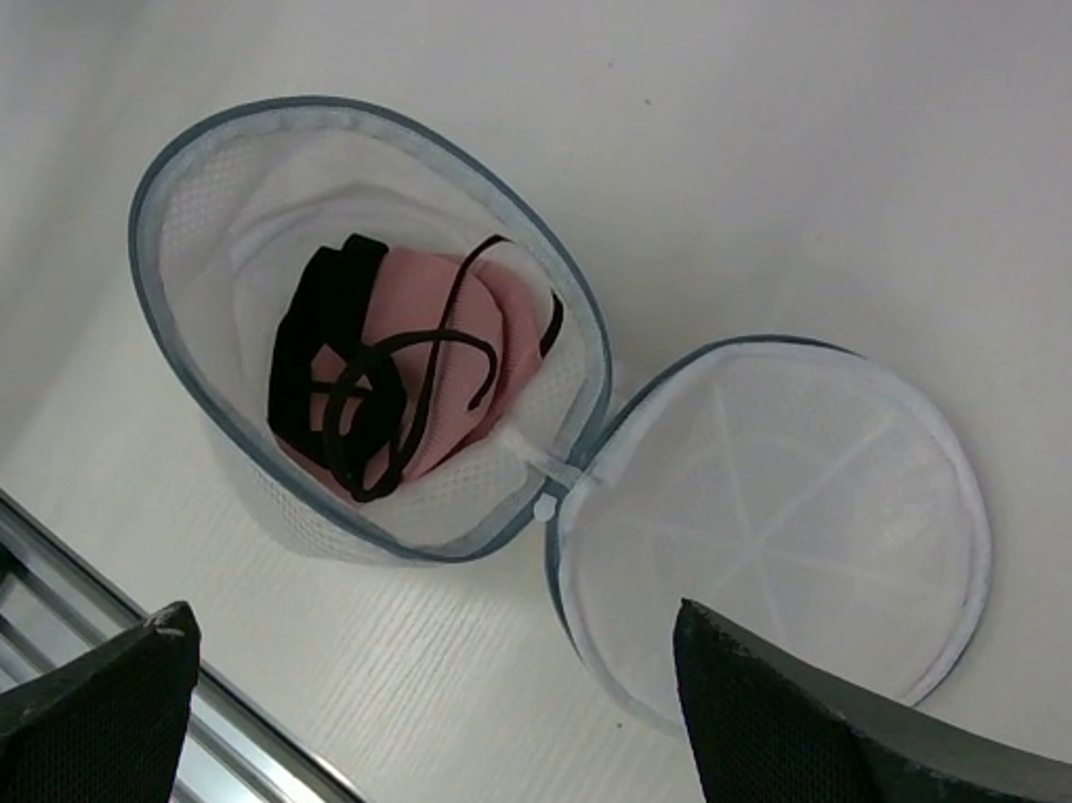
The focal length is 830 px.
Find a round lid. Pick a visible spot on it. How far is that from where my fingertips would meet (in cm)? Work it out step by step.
Where the fingertips would meet: pixel (430, 617), depth ≈ 14.9 cm
Round lid: pixel (785, 488), depth ≈ 33.8 cm
Ahead = object depth − fingertip depth = 33.8 − 14.9 = 18.9 cm
Right of the fingertips ≈ 14.4 cm
Down from the fingertips ≈ -2.6 cm
Total distance = √(ahead² + right² + down²) = √(18.9² + 14.4² + (-2.6)²) = 23.9 cm
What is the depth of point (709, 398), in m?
0.320
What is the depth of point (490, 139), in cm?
41.3
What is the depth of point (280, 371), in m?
0.390
